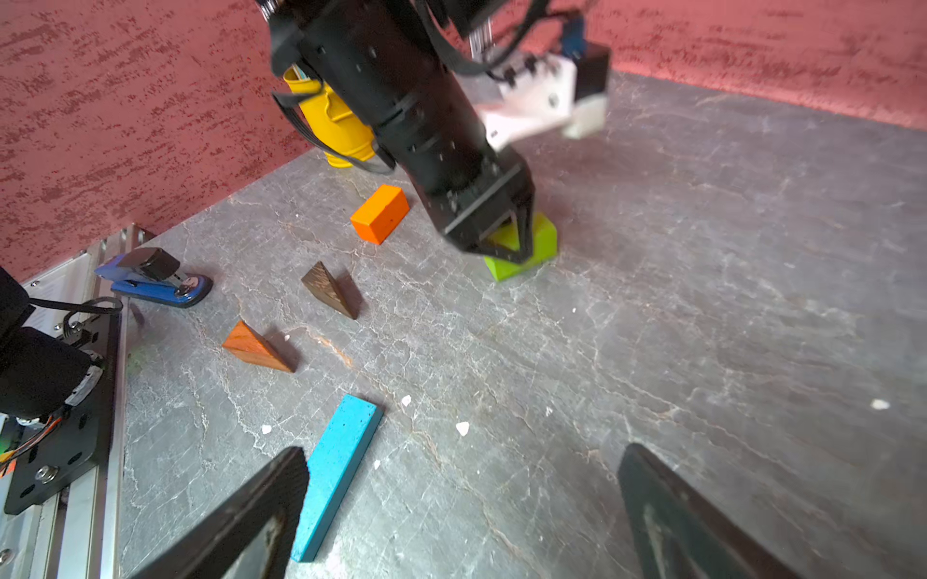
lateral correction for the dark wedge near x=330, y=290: Left
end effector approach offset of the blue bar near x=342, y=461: 0.08 m
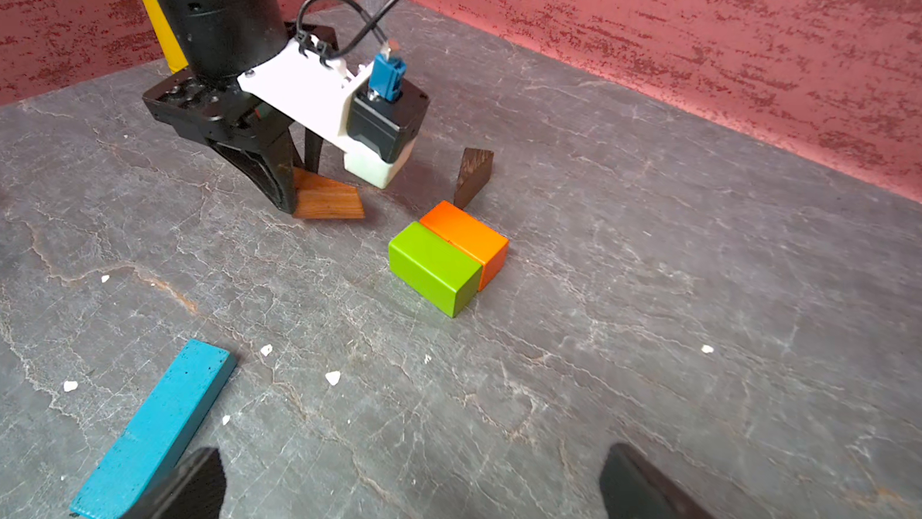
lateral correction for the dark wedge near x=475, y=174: Right
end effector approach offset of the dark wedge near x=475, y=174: 0.26 m
